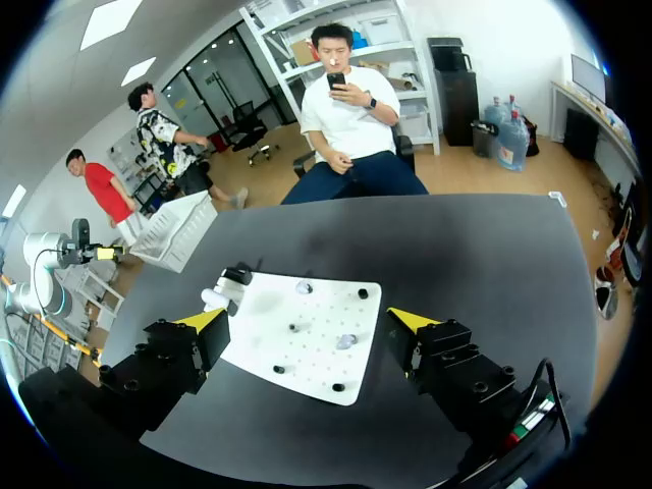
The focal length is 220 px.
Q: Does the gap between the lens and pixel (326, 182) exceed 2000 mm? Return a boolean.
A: False
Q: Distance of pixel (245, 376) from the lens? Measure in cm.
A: 25 cm
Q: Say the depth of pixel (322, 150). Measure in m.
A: 1.01 m
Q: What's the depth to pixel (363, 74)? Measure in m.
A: 0.88 m
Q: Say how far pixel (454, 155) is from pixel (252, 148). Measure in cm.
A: 326 cm
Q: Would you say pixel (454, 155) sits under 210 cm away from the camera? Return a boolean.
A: True
